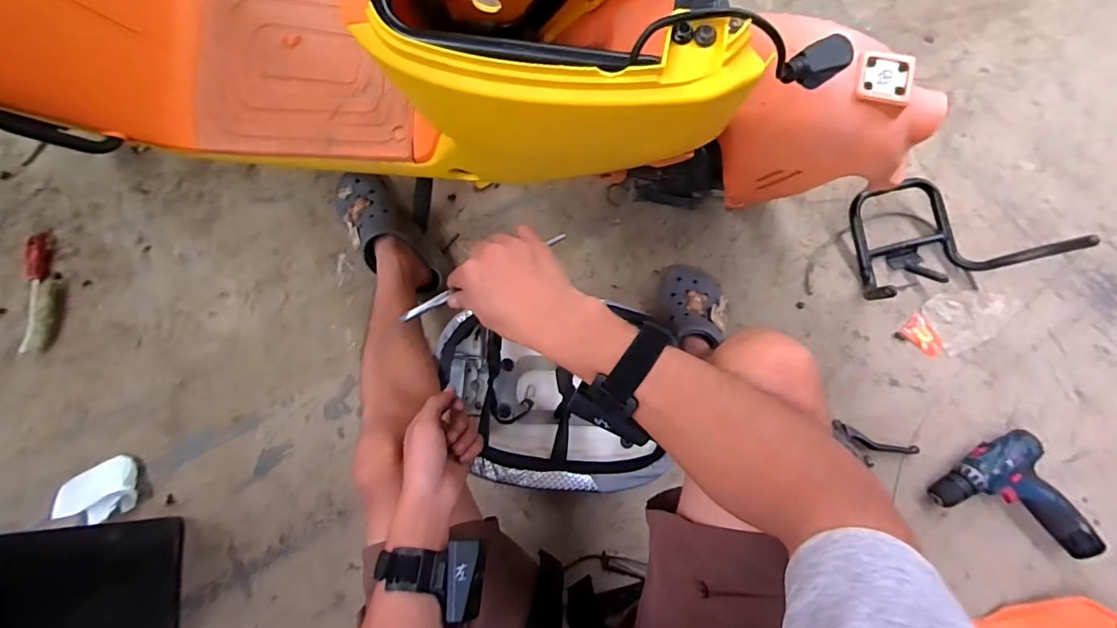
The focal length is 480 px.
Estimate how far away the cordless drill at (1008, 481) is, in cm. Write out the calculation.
Edge pixels: (933, 483), (1106, 550)
Actual size ~ 29.7 cm
Size in pixels = sqrt((1106 - 933)**2 + (550 - 483)**2) = 186 px
Distance = focal length * actual size / size in pixels = 480 * 29.7 / 186 = 76.6 cm
